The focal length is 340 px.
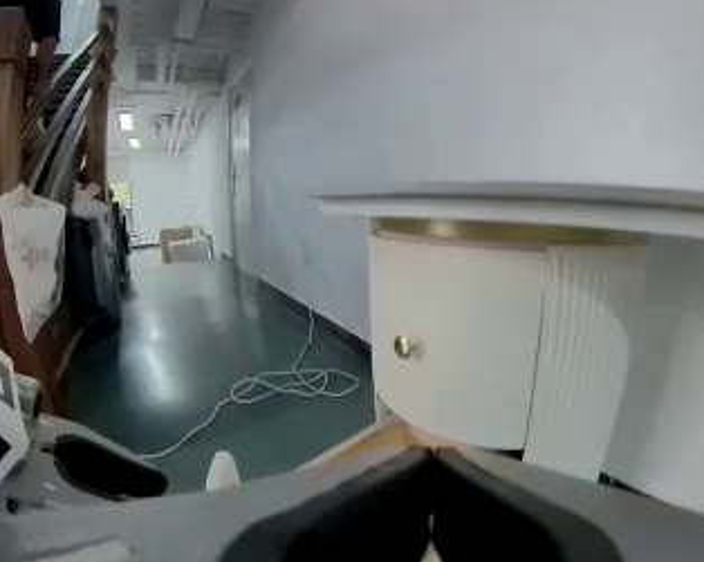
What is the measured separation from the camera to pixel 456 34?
0.89 metres

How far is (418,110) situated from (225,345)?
1572 millimetres

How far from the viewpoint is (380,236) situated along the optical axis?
0.40m

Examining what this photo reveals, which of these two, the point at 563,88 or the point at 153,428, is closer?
the point at 563,88

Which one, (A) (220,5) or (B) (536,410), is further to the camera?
(A) (220,5)

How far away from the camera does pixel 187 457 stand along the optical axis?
103.7 cm

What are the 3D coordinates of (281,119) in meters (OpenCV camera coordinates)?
(-0.516, -1.103, 2.266)

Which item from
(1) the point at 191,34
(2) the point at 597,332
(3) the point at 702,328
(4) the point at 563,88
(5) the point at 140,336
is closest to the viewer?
(2) the point at 597,332

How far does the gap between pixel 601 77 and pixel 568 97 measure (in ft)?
0.30

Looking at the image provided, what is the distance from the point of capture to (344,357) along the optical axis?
65.37 inches

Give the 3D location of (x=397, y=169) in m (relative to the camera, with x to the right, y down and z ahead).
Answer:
(0.160, -0.418, 1.223)

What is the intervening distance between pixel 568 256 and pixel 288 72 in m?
2.38

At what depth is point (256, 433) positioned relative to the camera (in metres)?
1.15

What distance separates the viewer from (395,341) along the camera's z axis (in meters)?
0.36

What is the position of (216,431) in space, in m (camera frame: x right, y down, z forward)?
(-0.504, 0.531, 1.176)

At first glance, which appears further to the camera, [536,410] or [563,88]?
[563,88]

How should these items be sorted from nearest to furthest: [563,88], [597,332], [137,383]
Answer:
1. [597,332]
2. [563,88]
3. [137,383]

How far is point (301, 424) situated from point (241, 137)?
304.5 cm

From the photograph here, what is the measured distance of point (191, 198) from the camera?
6500 mm

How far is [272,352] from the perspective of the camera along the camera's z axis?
70.75 inches

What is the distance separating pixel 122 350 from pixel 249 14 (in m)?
3.19

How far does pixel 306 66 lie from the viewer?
1854mm

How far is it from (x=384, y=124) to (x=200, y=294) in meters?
2.42
